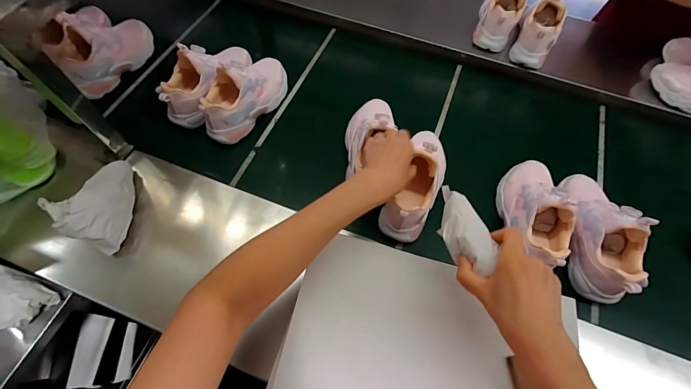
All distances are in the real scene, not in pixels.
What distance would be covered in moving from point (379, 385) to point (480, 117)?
0.663 metres

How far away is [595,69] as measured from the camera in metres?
0.919

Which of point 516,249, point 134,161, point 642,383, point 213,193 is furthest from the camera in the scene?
point 213,193

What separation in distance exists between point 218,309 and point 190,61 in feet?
1.532

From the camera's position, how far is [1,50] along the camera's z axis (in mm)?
387

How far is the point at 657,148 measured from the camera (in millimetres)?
742

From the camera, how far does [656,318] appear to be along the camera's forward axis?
0.650 meters

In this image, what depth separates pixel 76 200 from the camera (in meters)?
0.464

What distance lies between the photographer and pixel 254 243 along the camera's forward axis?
14.28 inches

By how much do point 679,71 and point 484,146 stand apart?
388 mm

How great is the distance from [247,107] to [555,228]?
0.567m

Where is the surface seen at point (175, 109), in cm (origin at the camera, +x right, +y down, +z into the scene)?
(-31.5, -15.7, 60.9)

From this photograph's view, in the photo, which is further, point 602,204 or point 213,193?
point 213,193

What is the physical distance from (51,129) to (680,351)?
3.944 ft

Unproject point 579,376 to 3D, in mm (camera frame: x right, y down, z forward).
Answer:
(203, 158, 285)

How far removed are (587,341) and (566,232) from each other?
6.05 inches

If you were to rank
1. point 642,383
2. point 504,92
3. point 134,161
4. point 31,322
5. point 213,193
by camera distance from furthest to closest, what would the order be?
1. point 213,193
2. point 504,92
3. point 134,161
4. point 31,322
5. point 642,383

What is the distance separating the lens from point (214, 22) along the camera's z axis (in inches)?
33.50

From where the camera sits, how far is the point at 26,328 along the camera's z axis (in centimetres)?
49.5

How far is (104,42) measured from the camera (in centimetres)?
65.0

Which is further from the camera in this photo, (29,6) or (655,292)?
(655,292)

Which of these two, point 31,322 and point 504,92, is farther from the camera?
point 504,92

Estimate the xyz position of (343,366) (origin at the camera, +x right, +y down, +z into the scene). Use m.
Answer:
(-0.002, 0.210, 0.401)
